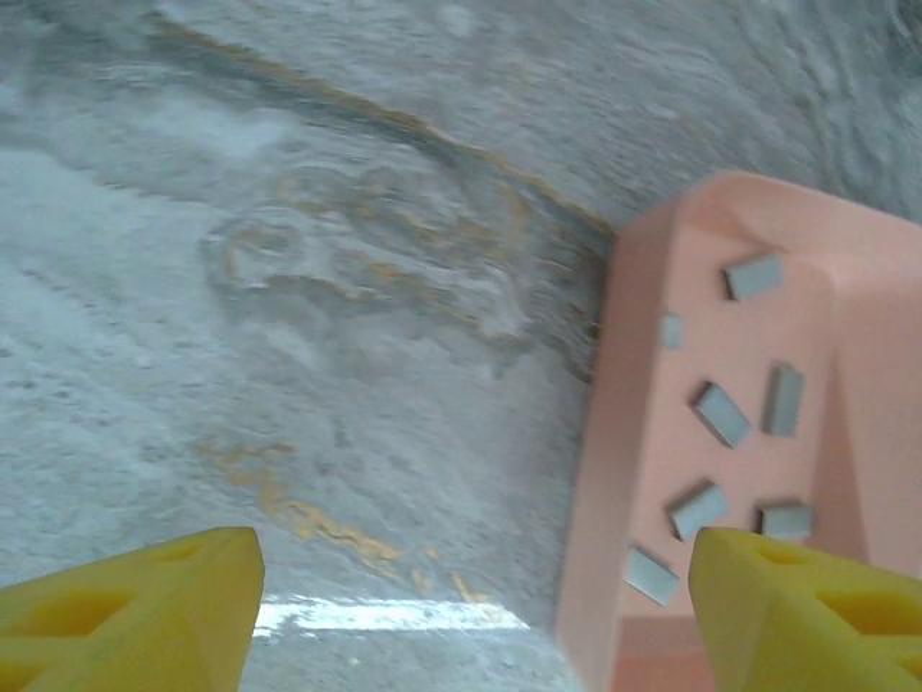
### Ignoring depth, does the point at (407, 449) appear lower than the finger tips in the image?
No.

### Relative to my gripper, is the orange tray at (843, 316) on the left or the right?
Hmm, right.

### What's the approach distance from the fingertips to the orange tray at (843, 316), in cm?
About 15.2 cm, forward only.

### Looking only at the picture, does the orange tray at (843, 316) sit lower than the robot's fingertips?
No.

